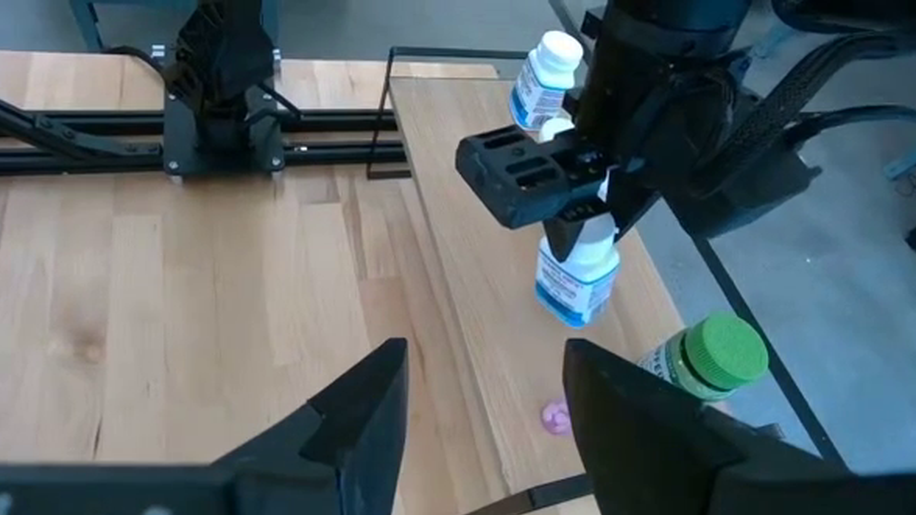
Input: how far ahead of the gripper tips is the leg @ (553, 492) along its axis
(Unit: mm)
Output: 133
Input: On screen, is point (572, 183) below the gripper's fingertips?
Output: Nope.
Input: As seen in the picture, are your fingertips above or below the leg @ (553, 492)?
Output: Above.
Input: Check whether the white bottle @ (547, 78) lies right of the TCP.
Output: Yep.
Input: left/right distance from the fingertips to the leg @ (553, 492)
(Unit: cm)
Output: right by 5.9
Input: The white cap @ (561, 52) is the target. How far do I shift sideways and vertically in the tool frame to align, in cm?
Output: right by 10.5; up by 8.7
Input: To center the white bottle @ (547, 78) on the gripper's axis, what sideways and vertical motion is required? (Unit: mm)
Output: right by 95; up by 65
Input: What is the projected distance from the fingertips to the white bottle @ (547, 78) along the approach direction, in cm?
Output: 40.9
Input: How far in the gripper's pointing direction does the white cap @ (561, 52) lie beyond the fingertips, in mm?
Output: 406
